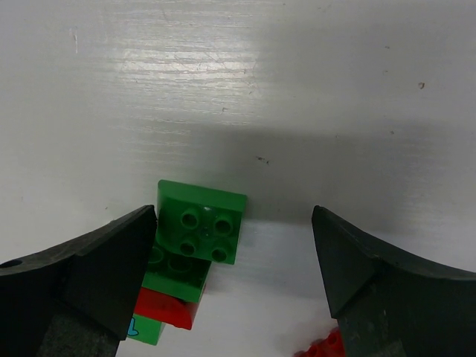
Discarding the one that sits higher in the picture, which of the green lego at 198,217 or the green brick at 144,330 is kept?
the green brick
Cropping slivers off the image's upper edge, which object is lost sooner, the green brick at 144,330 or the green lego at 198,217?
the green lego
